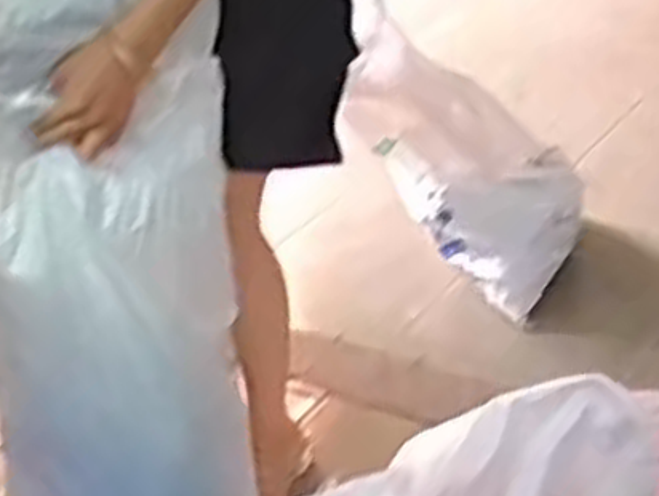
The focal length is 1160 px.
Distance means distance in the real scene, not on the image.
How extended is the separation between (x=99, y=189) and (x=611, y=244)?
45.65 inches

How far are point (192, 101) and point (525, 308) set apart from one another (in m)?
1.00

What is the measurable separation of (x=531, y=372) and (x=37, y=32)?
1095mm

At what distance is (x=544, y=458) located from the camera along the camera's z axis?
129.0 cm

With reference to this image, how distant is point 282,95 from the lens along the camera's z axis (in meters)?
1.45

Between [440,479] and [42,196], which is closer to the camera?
[42,196]

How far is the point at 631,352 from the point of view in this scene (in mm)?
2008

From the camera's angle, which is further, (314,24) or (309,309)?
(309,309)

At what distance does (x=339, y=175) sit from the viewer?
2105 mm

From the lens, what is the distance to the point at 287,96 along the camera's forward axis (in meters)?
1.45

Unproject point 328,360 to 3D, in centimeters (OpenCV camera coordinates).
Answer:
(-0.1, 18.3, 187.2)

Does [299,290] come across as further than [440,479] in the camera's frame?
Yes

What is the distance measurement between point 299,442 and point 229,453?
35.9cm

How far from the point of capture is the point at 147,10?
1.07 meters

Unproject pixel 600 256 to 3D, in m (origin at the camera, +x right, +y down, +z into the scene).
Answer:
(0.478, 0.015, 2.035)

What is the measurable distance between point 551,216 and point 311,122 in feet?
2.27

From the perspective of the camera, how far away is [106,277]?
1151 millimetres

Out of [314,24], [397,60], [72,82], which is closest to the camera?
[72,82]

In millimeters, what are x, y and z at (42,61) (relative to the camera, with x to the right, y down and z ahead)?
(-263, -171, 1063)

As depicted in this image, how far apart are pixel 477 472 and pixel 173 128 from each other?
50.3 cm

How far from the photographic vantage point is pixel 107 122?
108.1cm

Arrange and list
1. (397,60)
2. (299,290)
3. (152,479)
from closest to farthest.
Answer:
(152,479), (397,60), (299,290)

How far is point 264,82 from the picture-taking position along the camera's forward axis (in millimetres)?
1445
